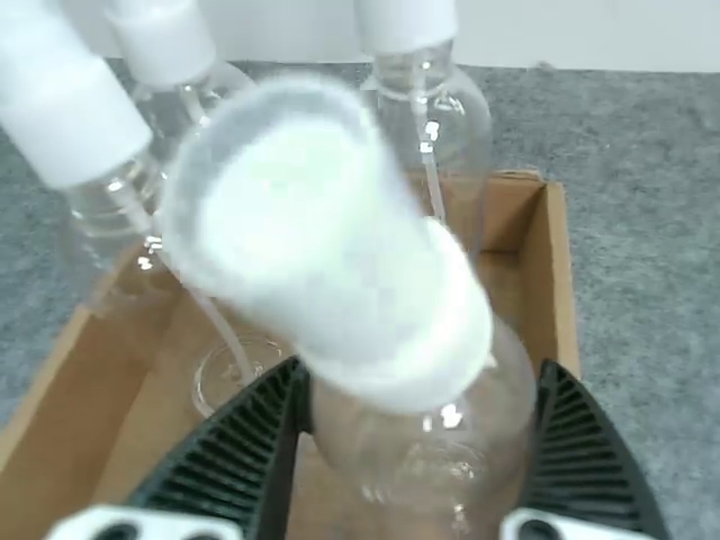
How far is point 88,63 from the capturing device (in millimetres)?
92

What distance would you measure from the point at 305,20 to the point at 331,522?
26.5cm

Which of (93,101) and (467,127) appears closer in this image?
(93,101)

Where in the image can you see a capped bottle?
(473, 372)

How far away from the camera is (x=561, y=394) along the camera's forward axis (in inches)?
4.03

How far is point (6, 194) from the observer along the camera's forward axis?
26.6cm

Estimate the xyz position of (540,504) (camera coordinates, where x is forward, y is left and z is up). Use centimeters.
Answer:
(7.8, -2.6, -3.6)

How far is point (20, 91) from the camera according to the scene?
8.7 cm

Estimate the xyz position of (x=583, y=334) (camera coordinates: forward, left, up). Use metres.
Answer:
(0.188, -0.078, -0.024)

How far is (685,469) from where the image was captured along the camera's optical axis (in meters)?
0.156

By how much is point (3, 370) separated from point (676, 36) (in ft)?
1.148

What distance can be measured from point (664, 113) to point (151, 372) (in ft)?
0.881

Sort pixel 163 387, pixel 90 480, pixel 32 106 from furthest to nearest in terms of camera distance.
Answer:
pixel 163 387 → pixel 90 480 → pixel 32 106

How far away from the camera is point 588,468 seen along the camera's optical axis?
8.3 cm

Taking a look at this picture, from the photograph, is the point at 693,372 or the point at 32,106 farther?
the point at 693,372

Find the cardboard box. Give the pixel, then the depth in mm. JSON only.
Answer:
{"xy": [559, 282], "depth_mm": 153}

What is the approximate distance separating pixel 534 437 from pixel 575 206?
15.8 cm

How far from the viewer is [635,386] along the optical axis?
0.174 m

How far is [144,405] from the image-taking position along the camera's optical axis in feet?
0.603
